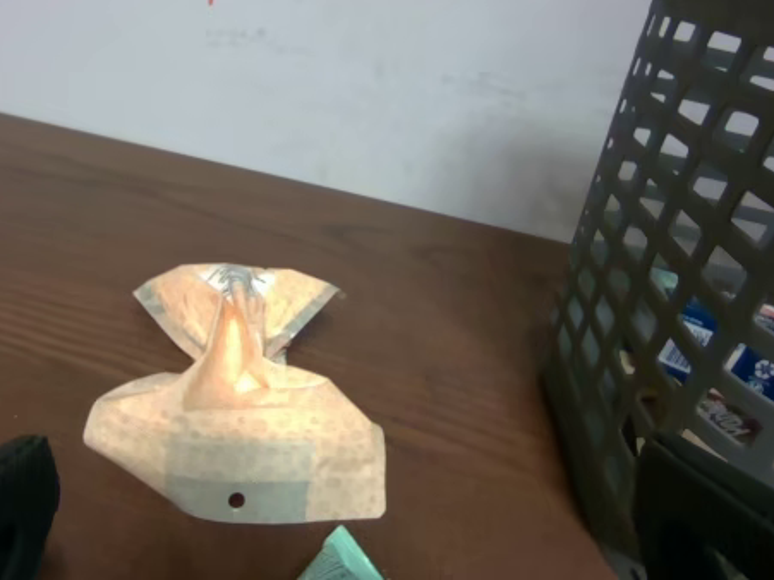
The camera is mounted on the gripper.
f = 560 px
forward reach from the fingertips to the twisted cream packet located at (x=237, y=433) (centimeters): 12.8
the twisted cream packet located at (x=237, y=433) lateral side relative to the gripper: left
